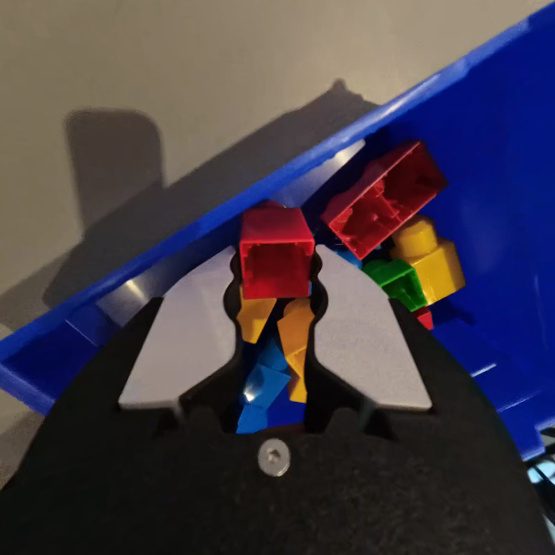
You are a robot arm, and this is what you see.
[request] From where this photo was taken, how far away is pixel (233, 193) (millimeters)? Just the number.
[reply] 177
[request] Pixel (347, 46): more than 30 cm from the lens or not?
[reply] no
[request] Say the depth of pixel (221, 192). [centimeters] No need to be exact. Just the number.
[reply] 18
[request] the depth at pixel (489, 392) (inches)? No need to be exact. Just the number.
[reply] 8
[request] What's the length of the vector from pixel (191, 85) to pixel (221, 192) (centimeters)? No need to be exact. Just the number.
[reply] 6
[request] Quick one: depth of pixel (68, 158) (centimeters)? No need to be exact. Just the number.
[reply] 16
